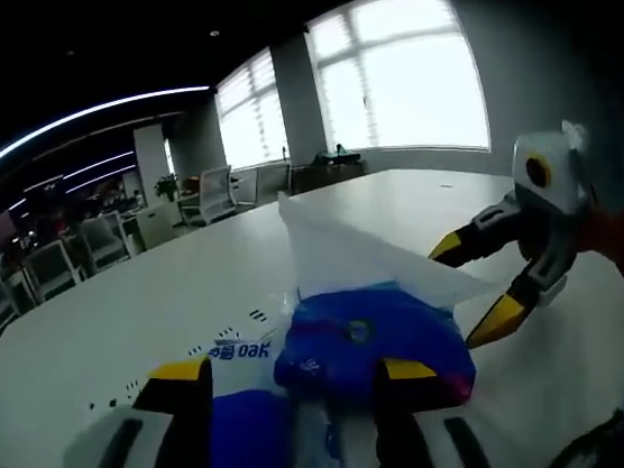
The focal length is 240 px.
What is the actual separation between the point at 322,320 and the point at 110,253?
2564 millimetres

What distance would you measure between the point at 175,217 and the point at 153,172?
282.6 centimetres

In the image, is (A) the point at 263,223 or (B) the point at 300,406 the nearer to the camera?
(B) the point at 300,406

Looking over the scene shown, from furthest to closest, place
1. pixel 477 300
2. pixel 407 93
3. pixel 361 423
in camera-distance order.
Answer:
pixel 407 93, pixel 477 300, pixel 361 423

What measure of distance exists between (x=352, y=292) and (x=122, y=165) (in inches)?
236.33

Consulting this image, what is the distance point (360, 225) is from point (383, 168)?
1859 mm

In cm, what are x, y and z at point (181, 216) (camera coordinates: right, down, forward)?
(-161.0, -24.4, 260.3)

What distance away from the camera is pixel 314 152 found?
2675mm

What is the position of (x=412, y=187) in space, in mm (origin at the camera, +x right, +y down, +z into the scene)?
(398, -185, 864)

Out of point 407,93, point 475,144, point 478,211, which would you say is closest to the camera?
point 478,211

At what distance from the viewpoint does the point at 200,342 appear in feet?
0.704

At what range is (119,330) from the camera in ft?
0.767

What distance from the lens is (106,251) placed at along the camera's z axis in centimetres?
168.9

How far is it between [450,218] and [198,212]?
2438 mm

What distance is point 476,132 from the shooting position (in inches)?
58.07

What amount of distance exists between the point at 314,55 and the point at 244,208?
2027mm

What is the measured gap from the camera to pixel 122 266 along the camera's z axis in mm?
510

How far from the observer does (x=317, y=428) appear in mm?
112

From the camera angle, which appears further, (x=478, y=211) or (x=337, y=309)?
(x=478, y=211)

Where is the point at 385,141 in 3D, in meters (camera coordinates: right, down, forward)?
(0.732, -0.915, 2.138)

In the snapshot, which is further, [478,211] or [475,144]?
[475,144]

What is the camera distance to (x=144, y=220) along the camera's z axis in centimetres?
226.2

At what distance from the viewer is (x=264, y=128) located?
10.531 ft
